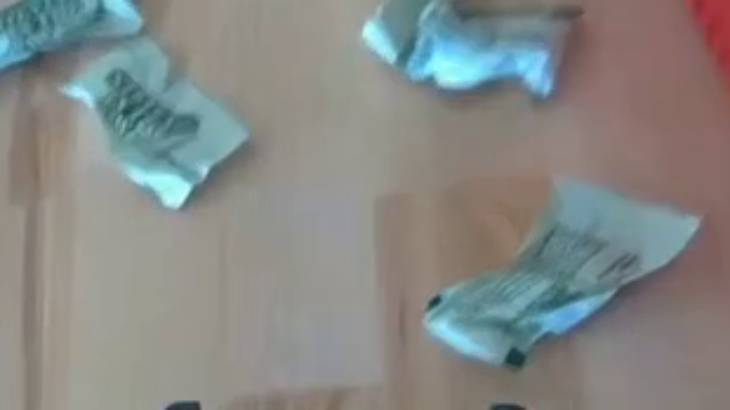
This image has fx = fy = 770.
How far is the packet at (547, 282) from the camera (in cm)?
17.5
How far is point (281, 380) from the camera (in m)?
0.19
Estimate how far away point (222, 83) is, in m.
0.22
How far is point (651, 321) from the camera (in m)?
0.17
